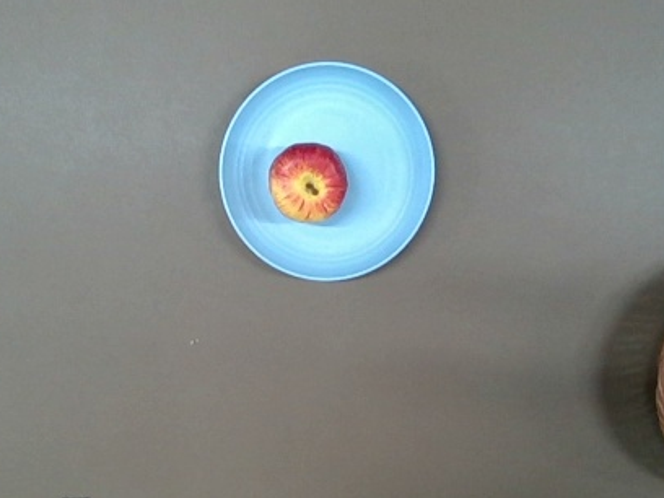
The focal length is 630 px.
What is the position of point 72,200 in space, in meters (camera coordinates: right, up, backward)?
(-0.253, 0.046, -0.613)

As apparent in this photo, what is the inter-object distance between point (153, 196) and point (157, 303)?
0.347 feet

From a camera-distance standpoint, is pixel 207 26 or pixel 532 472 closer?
pixel 207 26

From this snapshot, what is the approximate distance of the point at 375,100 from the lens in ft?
1.949

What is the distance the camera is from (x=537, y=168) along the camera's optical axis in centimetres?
61.6

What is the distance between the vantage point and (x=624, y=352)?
633 millimetres

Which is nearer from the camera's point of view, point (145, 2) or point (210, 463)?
point (145, 2)

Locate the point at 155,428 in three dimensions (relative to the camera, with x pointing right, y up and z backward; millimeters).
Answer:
(-183, -186, -635)

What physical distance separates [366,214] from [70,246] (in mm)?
292

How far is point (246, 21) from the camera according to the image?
0.600 metres

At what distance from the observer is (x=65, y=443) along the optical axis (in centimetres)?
63.6

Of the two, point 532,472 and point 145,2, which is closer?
point 145,2

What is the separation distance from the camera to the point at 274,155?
605 mm

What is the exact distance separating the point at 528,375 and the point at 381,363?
0.490ft

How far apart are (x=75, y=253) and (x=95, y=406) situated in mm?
158

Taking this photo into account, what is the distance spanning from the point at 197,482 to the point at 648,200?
1.751 feet

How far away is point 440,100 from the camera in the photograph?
609 mm

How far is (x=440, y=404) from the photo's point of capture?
0.636 m

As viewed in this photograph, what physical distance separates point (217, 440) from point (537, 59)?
0.487 m

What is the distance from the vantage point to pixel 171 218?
616 millimetres

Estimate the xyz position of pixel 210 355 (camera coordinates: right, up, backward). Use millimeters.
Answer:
(-123, -108, -629)
